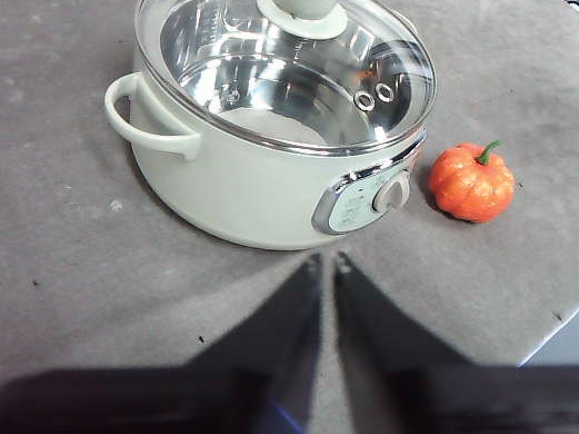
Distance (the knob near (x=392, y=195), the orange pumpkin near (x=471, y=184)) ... 4.5 in
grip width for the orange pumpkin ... 2.9 in
